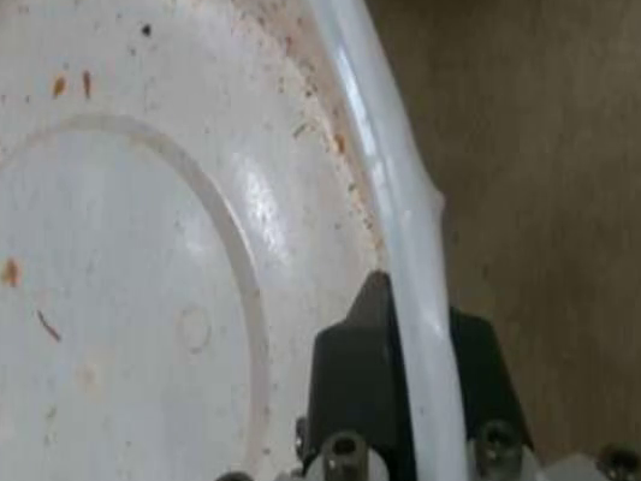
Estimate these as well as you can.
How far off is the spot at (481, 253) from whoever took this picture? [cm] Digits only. 70.2
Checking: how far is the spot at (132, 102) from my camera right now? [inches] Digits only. 7.0
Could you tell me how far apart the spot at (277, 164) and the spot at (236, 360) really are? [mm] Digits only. 43
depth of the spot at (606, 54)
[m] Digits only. 0.634
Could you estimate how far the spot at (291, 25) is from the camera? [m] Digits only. 0.157
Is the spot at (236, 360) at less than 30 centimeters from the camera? yes
